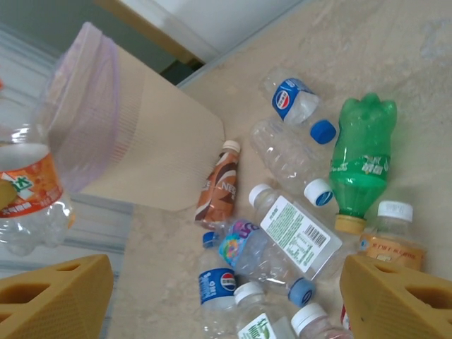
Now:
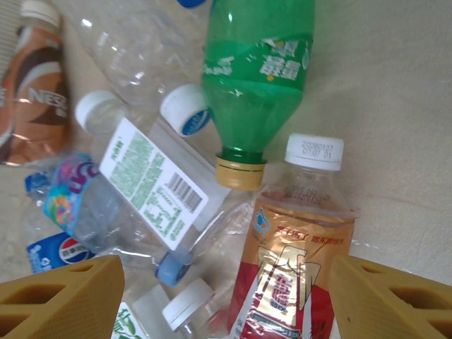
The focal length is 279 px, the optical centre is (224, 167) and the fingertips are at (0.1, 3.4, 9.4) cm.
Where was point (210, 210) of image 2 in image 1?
[331, 246]
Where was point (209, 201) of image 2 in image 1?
[330, 239]
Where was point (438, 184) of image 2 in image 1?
out of view
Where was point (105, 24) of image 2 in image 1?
[279, 150]
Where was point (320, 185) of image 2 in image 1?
[399, 227]
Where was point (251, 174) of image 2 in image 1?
[356, 224]
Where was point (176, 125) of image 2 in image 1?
[313, 198]
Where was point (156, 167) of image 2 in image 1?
[298, 222]
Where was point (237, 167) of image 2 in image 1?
[349, 218]
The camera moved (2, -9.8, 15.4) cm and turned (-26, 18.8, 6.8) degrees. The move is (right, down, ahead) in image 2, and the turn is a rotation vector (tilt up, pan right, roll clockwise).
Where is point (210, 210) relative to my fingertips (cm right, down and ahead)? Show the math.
Same point in image 1: (331, 246)
Lens distortion: small
Without the rotation = (331, 246) rotated by (26, -18.8, -6.8) degrees = (233, 108)
Disparity in y = 108 - 210 = -102 px
Pixels from centre = 108 - 167 = -59 px
Depth = (focal length · move down - pixels from centre · move ahead) / disparity = (279 · (-9.8) - (-59) · 15.4) / (-102) = (-2734.2 - (-908.6)) / (-102) = -1825.6 / (-102) = 17.9 cm
Right of the camera = (x - centre x) · depth / focal length = (210 - 224) · 17.9 / 279 = -0.9 cm
Down from the camera = (y - centre y) · depth / focal length = (210 - 167) · 17.9 / 279 = 2.8 cm
Offset = (right, down, depth) - fingertips = (-0.9, 2.8, 17.9) - (0.1, 3.4, 9.4) = (-1.0, -0.6, 8.5) cm
Between the fingers? no
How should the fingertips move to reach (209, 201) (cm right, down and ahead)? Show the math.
Same point in image 1: (330, 239)
Lens distortion: small
Without the rotation = (330, 239) rotated by (26, -18.8, -6.8) degrees = (232, 102)
Disparity in y = 102 - 201 = -99 px
Pixels from centre = 102 - 167 = -65 px
Depth = (focal length · move down - pixels from centre · move ahead) / disparity = (279 · (-9.8) - (-65) · 15.4) / (-99) = (-2734.2 - (-1001)) / (-99) = -1733.2 / (-99) = 17.5 cm
Right of the camera = (x - centre x) · depth / focal length = (209 - 224) · 17.5 / 279 = -0.9 cm
Down from the camera = (y - centre y) · depth / focal length = (201 - 167) · 17.5 / 279 = 2.1 cm
Offset = (right, down, depth) - fingertips = (-0.9, 2.1, 17.5) - (0.1, 3.4, 9.4) = (-1.0, -1.3, 8.1) cm
Between the fingers? no
